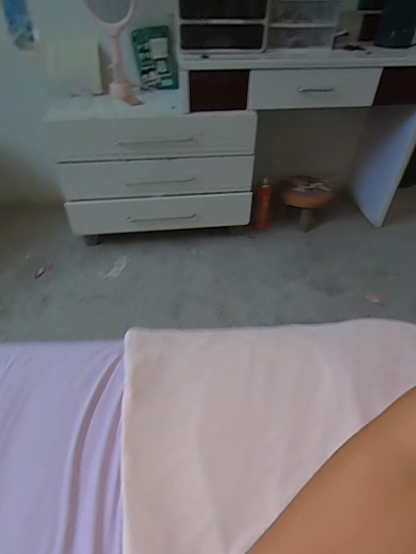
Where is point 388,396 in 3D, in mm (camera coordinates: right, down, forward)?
(263, 174, 504)

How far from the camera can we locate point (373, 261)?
1611mm

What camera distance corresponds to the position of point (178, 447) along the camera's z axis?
463 mm

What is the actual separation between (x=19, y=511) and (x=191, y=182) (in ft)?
4.10

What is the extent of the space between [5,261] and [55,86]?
0.84 meters

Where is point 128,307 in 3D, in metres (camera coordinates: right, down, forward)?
(-0.312, 0.119, 1.355)

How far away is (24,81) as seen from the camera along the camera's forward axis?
1306mm

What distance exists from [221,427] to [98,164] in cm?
126.2

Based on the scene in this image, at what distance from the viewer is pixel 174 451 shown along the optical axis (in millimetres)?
459

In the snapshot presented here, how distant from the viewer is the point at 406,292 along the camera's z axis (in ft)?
4.75

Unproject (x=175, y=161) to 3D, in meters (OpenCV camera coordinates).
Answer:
(-0.133, -0.475, 1.426)

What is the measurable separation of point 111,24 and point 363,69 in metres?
1.02

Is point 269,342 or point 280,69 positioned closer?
point 269,342

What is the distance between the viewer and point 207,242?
1.64 metres

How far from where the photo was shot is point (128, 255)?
156.8 cm

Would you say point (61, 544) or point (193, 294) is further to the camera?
point (193, 294)

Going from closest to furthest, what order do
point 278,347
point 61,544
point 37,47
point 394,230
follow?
point 61,544
point 278,347
point 37,47
point 394,230

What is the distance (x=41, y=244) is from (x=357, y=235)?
1.53 m

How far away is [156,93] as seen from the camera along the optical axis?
1.59m

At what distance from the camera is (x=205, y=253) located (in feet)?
5.30

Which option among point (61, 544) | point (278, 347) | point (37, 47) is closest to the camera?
point (61, 544)

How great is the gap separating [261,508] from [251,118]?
1353 millimetres
